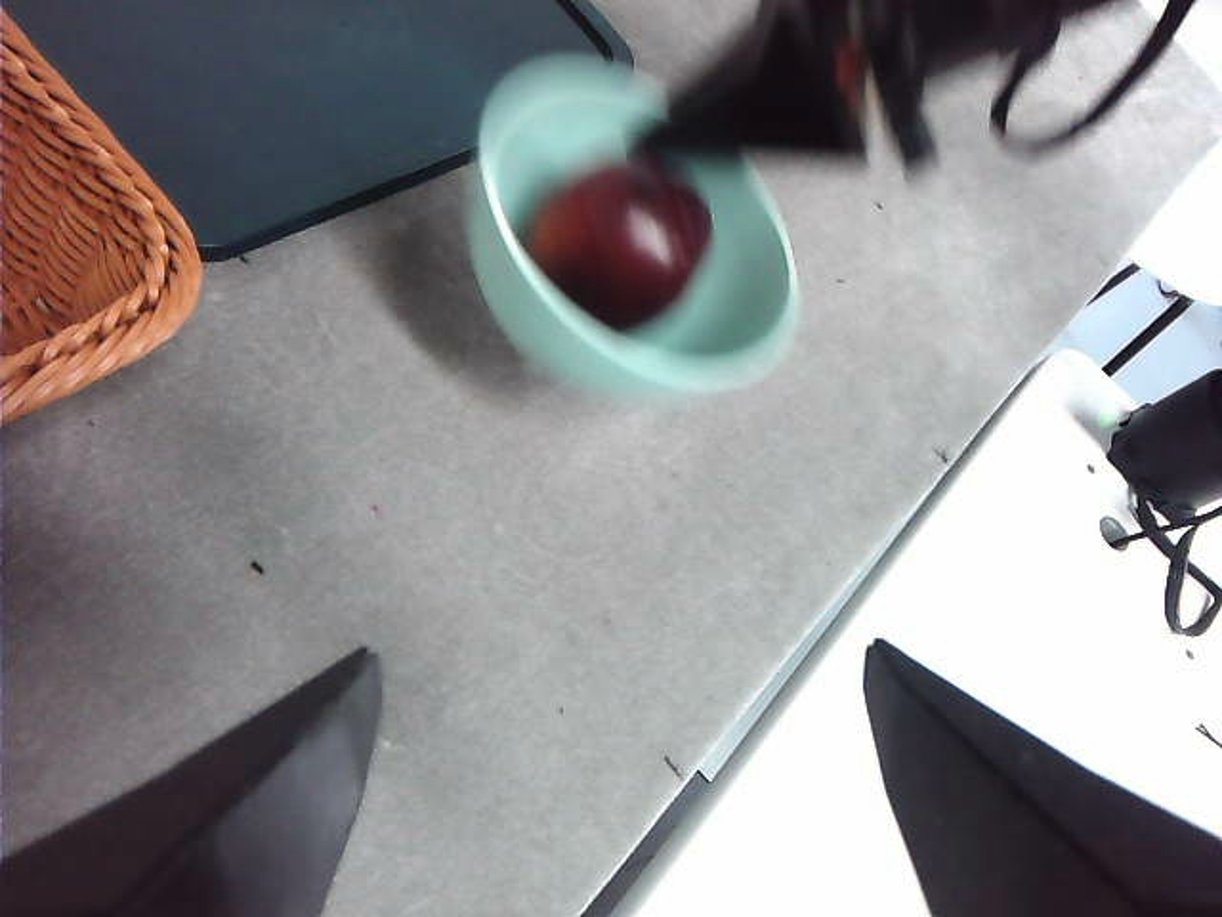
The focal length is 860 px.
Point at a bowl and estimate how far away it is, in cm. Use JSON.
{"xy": [638, 369], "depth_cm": 29.5}
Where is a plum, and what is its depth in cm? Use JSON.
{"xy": [623, 241], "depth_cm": 30.4}
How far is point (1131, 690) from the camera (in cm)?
42.0
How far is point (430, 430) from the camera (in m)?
0.331
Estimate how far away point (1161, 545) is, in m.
0.467
